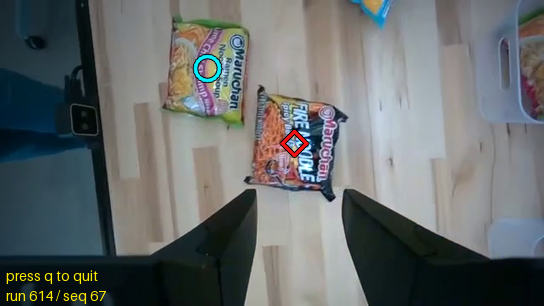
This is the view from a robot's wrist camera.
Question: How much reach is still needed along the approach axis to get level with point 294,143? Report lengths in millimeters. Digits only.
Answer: 228

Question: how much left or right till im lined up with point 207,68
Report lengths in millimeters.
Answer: 102 left

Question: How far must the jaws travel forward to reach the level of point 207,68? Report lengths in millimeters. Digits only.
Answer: 278

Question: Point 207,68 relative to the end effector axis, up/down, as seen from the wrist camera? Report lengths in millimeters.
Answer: 36 up

